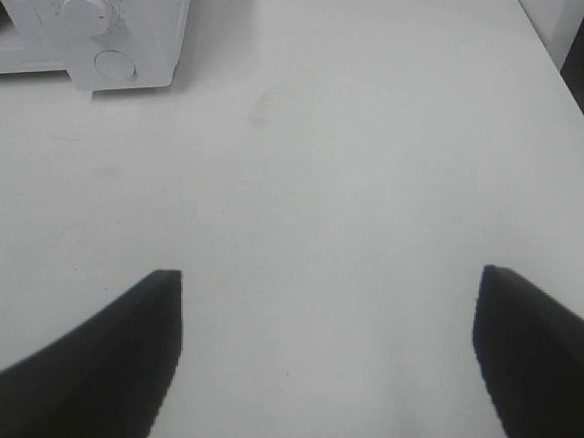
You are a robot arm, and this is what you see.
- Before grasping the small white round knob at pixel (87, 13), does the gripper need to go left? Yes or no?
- Yes
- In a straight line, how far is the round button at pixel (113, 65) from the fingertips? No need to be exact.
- Around 44 cm
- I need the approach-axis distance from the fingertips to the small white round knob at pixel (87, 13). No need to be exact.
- Around 35 cm
